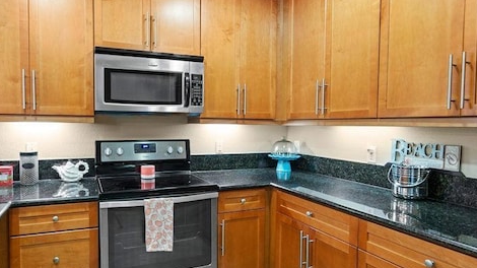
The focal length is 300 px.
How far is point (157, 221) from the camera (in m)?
1.911
